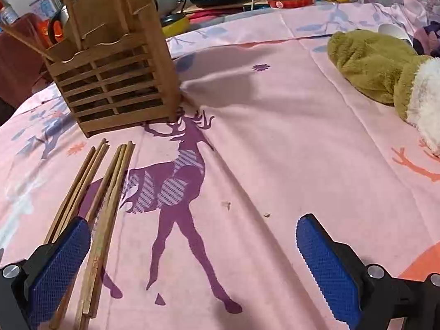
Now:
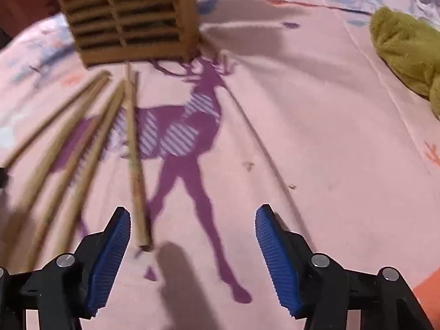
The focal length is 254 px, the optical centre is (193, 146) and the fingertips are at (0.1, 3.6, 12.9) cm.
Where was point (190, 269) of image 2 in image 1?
[190, 292]
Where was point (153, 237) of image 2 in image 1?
[159, 272]
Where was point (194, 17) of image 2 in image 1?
[174, 77]
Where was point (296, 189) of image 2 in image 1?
[270, 217]
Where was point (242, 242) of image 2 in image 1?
[230, 266]
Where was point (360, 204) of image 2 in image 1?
[330, 220]
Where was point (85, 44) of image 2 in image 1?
[82, 116]
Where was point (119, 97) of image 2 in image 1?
[119, 160]
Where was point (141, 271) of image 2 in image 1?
[152, 299]
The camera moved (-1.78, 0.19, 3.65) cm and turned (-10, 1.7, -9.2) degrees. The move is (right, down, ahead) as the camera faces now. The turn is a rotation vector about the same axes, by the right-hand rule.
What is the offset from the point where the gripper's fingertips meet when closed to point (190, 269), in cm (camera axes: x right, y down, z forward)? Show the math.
In image 1: (190, 292)
Lens distortion: too large to triangulate
Depth: about 12.2 cm
Right of the camera: about -0.2 cm
Down from the camera: about 6.5 cm
From the fingertips = (right, down, depth) - fingertips = (-0.2, 6.5, 12.2) - (0.1, 3.6, 12.9) = (-0.3, 2.9, -0.7) cm
Is that point where the fingertips would close? no
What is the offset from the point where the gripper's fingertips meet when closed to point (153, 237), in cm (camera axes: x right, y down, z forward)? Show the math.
In image 1: (159, 272)
Lens distortion: too large to triangulate
Depth: about 13.7 cm
Right of the camera: about -2.3 cm
Down from the camera: about 5.2 cm
From the fingertips = (right, down, depth) - fingertips = (-2.3, 5.2, 13.7) - (0.1, 3.6, 12.9) = (-2.4, 1.6, 0.8) cm
Is that point where the fingertips would close? maybe
